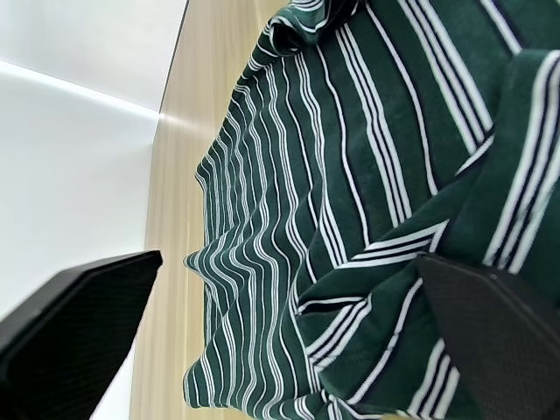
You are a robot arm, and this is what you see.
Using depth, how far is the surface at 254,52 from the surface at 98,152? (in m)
0.674 m
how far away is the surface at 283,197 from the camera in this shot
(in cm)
18.8 cm
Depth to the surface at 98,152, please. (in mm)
713 mm
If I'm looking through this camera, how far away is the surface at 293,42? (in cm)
19.0 cm
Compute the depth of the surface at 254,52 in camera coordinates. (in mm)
233 mm
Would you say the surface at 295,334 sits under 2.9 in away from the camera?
no
